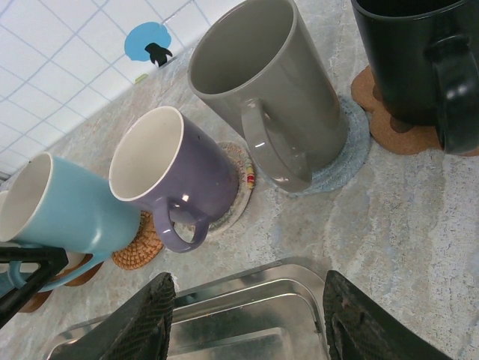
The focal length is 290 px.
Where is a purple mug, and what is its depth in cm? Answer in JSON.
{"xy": [170, 170], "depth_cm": 21.0}
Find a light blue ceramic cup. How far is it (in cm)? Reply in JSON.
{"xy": [58, 205], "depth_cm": 23.8}
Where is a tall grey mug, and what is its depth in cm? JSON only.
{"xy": [272, 78], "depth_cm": 16.0}
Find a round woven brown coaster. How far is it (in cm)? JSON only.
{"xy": [147, 245], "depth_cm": 32.3}
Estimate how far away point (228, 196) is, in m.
0.27
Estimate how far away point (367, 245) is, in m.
0.21
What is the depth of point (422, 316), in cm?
17.3
